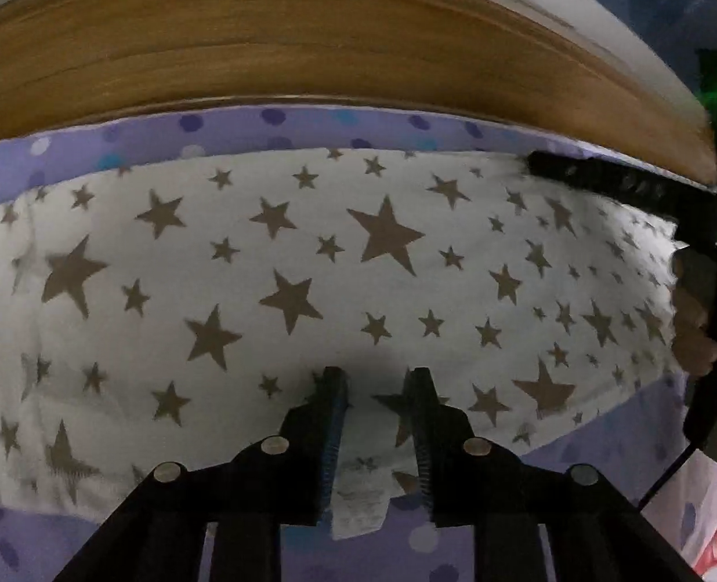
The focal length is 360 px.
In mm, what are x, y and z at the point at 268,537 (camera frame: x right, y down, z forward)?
(-18, 47, 55)

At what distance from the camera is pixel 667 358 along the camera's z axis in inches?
7.61

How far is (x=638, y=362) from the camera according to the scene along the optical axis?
181 mm

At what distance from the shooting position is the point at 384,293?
0.151m

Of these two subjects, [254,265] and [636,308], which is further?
[636,308]

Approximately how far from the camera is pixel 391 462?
124 millimetres

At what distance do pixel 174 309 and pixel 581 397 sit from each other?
0.197m

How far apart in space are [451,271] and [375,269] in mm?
38

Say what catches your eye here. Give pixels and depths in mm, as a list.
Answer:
- star-print garment [291, 275]: 143 mm

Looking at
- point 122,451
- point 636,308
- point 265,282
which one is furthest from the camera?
point 636,308

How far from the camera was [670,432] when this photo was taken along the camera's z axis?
171 millimetres

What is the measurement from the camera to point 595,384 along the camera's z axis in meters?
0.163

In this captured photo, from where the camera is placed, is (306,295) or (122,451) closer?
(122,451)

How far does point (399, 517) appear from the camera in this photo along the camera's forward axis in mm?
117

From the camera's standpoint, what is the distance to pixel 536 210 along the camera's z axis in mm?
201

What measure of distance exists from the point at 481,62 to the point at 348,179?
0.508 feet

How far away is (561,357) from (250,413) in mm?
151

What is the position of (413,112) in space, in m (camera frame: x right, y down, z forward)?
(0.035, -0.115, 0.210)
